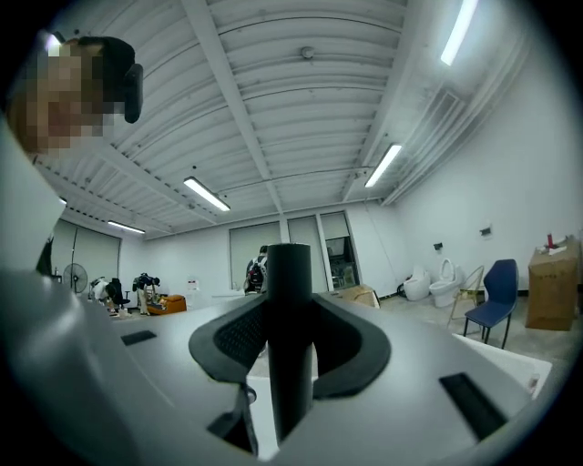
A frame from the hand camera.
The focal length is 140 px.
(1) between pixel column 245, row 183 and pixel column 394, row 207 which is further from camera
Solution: pixel column 394, row 207
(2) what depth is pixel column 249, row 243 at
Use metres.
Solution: 3.81
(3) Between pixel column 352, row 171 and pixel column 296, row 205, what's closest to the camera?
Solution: pixel column 352, row 171
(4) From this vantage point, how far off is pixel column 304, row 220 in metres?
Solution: 3.84
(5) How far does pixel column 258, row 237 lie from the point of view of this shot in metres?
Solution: 3.83
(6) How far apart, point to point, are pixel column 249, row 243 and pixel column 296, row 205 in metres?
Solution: 1.71
